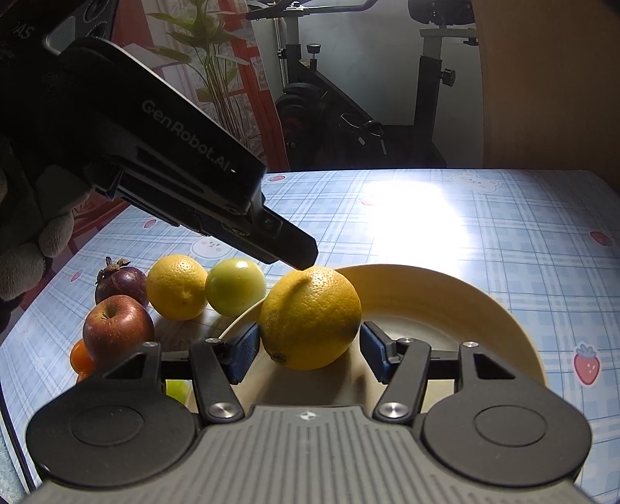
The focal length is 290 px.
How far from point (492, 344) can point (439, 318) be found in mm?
41

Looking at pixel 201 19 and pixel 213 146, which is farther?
pixel 201 19

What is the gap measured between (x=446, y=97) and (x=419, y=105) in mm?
275

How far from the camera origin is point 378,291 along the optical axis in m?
0.192

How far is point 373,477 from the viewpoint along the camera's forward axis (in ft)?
0.126

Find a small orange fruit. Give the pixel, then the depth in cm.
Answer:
[80, 359], 18.0 cm

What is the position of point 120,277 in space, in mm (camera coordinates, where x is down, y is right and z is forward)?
(18, -171, 226)

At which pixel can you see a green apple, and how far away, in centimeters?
(234, 287), 20.6 centimeters

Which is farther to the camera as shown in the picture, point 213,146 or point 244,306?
point 244,306

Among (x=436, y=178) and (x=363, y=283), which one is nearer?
(x=363, y=283)

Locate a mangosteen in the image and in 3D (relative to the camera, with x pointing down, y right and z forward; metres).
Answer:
(119, 280), at (0.021, -0.169, 0.222)

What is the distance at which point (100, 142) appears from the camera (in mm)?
77

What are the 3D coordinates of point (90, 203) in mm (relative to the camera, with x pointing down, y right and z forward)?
(-172, -690, 720)

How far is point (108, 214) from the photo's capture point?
77.4 centimetres

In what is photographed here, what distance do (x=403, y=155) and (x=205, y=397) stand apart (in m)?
0.954

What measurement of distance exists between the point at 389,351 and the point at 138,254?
14.43 inches

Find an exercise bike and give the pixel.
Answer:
(348,109)

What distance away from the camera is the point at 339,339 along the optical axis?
0.433ft

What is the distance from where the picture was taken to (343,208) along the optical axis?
0.319 meters

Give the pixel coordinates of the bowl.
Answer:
(445, 297)

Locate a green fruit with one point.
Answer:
[176,390]

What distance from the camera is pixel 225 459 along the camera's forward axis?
4.2 cm

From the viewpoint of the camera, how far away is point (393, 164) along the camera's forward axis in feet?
3.021
